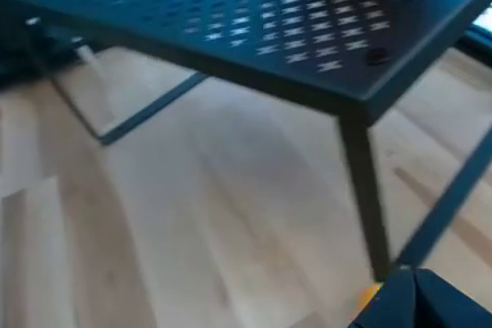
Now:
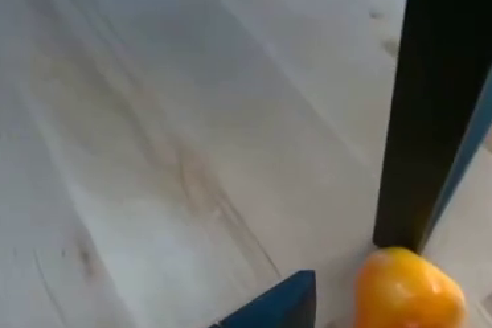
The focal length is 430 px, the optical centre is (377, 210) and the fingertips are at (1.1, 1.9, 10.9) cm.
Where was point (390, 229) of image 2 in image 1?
[375, 271]
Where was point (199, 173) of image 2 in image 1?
[281, 251]
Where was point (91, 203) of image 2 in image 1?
[226, 267]
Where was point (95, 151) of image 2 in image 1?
[226, 239]
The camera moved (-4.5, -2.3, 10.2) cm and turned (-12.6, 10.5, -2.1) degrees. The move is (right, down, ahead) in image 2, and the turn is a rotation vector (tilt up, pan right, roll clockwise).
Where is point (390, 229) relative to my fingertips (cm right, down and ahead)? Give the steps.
Same point in image 1: (375, 271)
Lens distortion: small
With the camera's turn undone = (375, 271) rotated by (12.6, -10.5, 2.1) degrees = (295, 174)
Shift in x = 295 - 390 = -95 px
Pixels from centre = 295 - 377 = -82 px
Depth = (focal length · move right - pixels from centre · move ahead) / shift = (430 · (-4.5) - (-82) · 10.2) / (-95) = (-1935 - (-836.4)) / (-95) = -1098.6 / (-95) = 11.6 cm
Right of the camera = (x - centre x) · depth / focal length = (390 - 377) · 11.6 / 430 = 0.4 cm
Down from the camera = (y - centre y) · depth / focal length = (229 - 210) · 11.6 / 430 = 0.5 cm
Offset = (right, down, depth) - fingertips = (0.4, 0.5, 11.6) - (1.1, 1.9, 10.9) = (-0.7, -1.4, 0.7) cm
If I closed now, would that point be between the fingertips? maybe
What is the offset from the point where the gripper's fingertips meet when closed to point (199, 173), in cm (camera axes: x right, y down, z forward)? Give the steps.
Same point in image 1: (281, 251)
Lens distortion: small
With the camera's turn undone = (281, 251) rotated by (12.6, -10.5, 2.1) degrees = (193, 150)
Shift in y = 150 - 173 = -23 px
Pixels from centre = 150 - 210 = -60 px
Depth = (focal length · move down - pixels from centre · move ahead) / shift = (430 · (-2.3) - (-60) · 10.2) / (-23) = (-989 - (-612)) / (-23) = -377 / (-23) = 16.4 cm
Right of the camera = (x - centre x) · depth / focal length = (199 - 377) · 16.4 / 430 = -6.8 cm
Down from the camera = (y - centre y) · depth / focal length = (173 - 210) · 16.4 / 430 = -1.4 cm
Offset = (right, down, depth) - fingertips = (-6.8, -1.4, 16.4) - (1.1, 1.9, 10.9) = (-7.9, -3.3, 5.5) cm
If I closed now, would that point be between the fingertips? no
